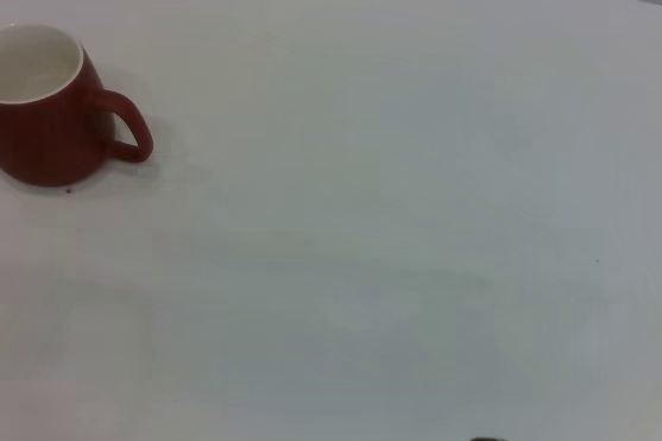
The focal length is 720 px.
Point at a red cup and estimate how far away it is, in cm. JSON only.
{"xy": [56, 107], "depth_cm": 47.7}
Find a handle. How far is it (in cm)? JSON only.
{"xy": [103, 100], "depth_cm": 50.0}
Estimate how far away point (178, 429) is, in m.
0.474
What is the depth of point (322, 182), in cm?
58.1
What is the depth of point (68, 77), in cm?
51.2
